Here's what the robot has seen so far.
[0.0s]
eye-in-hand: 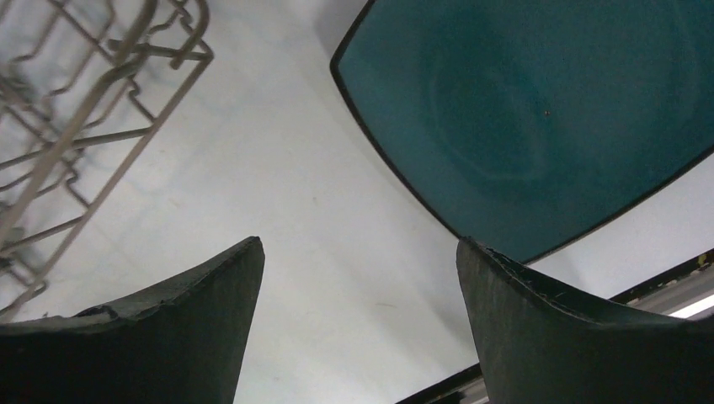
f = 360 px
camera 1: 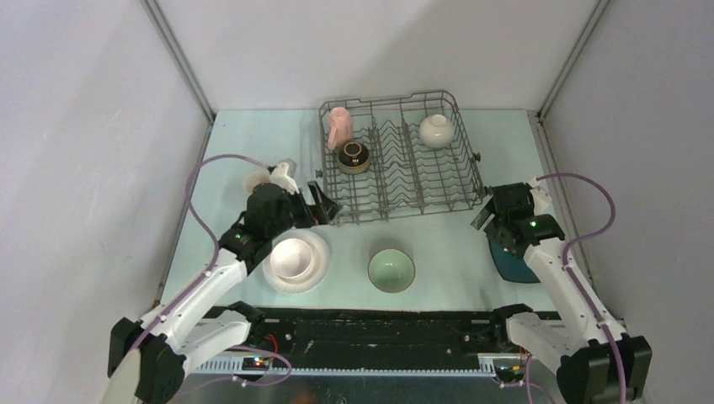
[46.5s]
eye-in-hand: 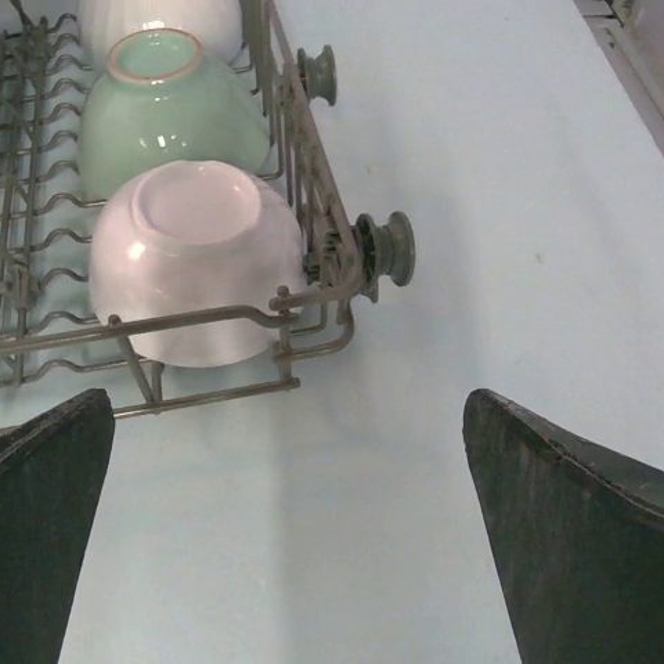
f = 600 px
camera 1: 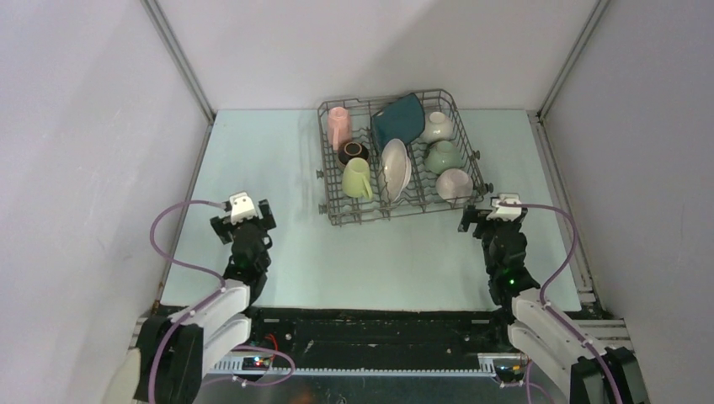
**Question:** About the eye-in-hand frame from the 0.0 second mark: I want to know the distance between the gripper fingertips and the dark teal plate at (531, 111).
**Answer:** The straight-line distance between the gripper tips and the dark teal plate at (531, 111) is 0.130m.

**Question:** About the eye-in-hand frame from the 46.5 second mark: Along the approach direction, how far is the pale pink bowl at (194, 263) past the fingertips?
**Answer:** The along-axis distance from the fingertips to the pale pink bowl at (194, 263) works out to 0.106m.

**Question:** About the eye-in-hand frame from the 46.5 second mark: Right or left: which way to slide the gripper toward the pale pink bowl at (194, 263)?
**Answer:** The pale pink bowl at (194, 263) is positioned to the gripper's left.

